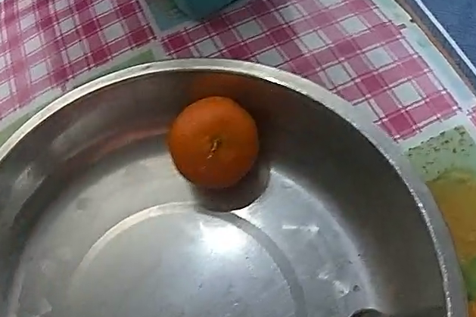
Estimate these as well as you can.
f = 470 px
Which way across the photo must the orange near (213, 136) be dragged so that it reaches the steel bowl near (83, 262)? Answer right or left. left
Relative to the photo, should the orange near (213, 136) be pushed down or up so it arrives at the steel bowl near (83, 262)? down
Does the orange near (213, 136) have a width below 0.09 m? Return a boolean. True
